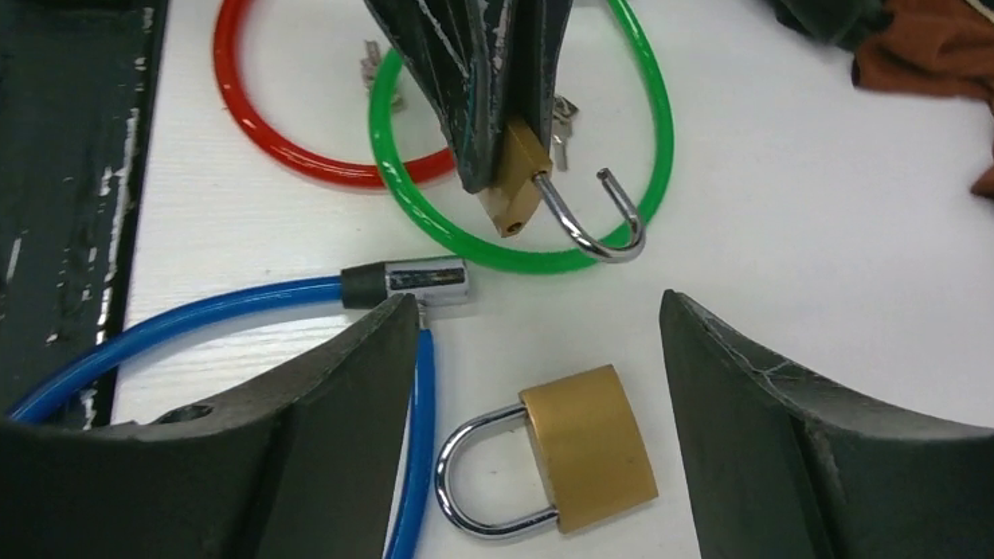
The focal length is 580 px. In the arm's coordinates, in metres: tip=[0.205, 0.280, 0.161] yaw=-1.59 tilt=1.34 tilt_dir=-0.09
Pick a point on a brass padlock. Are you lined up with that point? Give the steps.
Brass padlock: pixel (586, 441)
Spot straight below the gripper: (460, 404)
Error right in the image ~ 0.058 m
Error up in the image ~ -0.017 m
Image right, in the arm's axes = (cos(yaw), sin(yaw)) = (cos(-1.59), sin(-1.59)) = (-0.019, -1.000)
Image up, in the arm's axes = (-sin(yaw), cos(yaw)) = (1.000, -0.019)
Move = error right * image right + error up * image up = 0.058 * (-0.019, -1.000) + (-0.017) * (1.000, -0.019) = (-0.018, -0.058) m
New position = tip + move = (0.205, 0.280) + (-0.018, -0.058) = (0.187, 0.222) m
Distance to move = sqrt((-0.018)**2 + (-0.058)**2) = 0.061 m
Lined up (within 0.02 m)? 0.061 >= 0.02, so no
